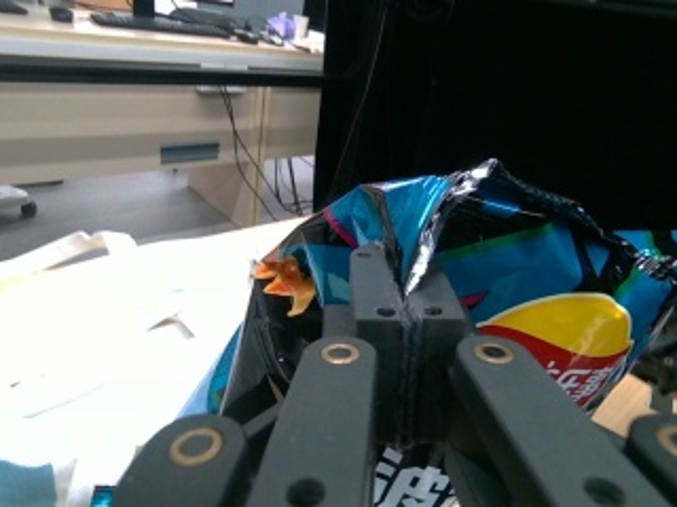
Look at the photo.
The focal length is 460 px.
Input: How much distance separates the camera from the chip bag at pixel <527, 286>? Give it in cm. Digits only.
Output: 12.2
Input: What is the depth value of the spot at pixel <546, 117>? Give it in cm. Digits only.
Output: 122.4
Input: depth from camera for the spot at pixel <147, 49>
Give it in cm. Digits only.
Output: 123.2
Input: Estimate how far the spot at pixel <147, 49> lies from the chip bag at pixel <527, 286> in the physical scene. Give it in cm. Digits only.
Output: 136.8
